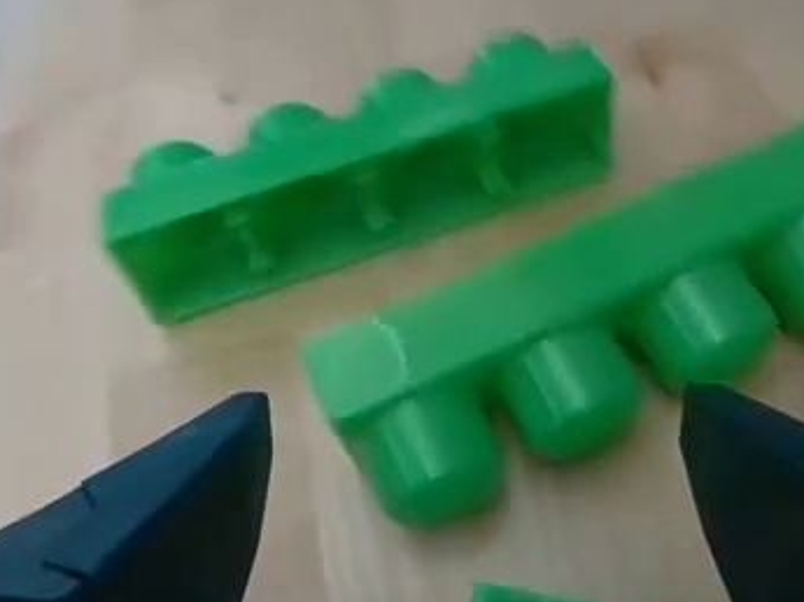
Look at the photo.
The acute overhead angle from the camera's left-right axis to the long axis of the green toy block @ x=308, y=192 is 17 deg.
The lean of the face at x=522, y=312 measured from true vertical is 86 deg.
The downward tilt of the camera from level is 56 deg.
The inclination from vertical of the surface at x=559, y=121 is 5 deg.
